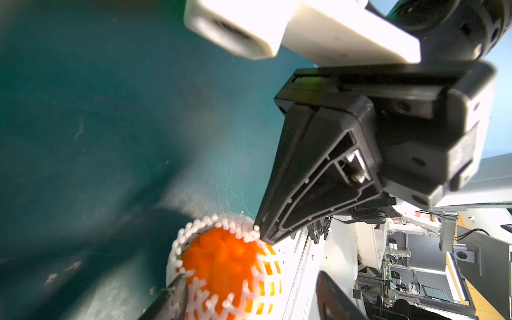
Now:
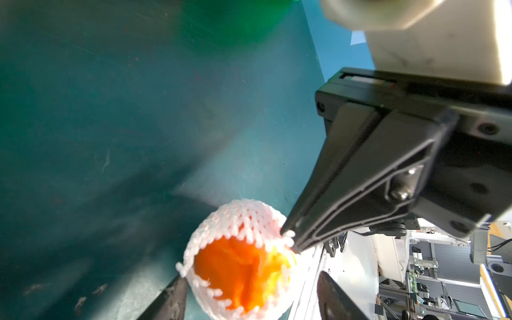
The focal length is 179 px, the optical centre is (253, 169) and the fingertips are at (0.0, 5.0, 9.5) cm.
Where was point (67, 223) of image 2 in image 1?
[32, 194]
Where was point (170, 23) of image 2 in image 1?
out of view
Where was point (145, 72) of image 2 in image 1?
[125, 37]
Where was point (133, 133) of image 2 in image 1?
[110, 102]
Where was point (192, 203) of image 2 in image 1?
[176, 182]
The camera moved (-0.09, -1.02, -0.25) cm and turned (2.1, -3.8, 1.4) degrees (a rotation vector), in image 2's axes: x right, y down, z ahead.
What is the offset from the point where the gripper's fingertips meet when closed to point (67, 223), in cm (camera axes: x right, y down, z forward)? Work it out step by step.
Same point in image 1: (32, 194)
Lens distortion: small
Without the rotation = (32, 194) rotated by (-2.1, 3.8, -1.4) degrees = (59, 204)
Shift in y = 204 − 223 = -19 px
Pixels from centre = 204 − 169 = 35 px
Depth = (focal length × move down − pixels from centre × move ahead) ÷ shift = (179 × (-1.02) − 35 × (-0.25)) ÷ (-19) = (-182.58 − (-8.75)) ÷ (-19) = -173.83 ÷ (-19) = 9.1 cm
Right of the camera ≈ -9.5 cm
Down from the camera ≈ 2.6 cm
Offset = (right, down, depth) − fingertips = (-9.5, 2.6, 9.1) − (0.0, 5.0, 9.5) = (-9.5, -2.4, -0.4) cm
Is that point where the fingertips would close? no
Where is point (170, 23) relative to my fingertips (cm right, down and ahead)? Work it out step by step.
Same point in image 1: out of view, so can't triangulate
Estimated depth ≈ 15.7 cm
Right of the camera ≈ -7.3 cm
Down from the camera ≈ -12.1 cm
Offset = (right, down, depth) − fingertips = (-7.3, -12.1, 15.7) − (0.0, 5.0, 9.5) = (-7.3, -17.1, 6.2) cm
Is that point where the fingertips would close? no
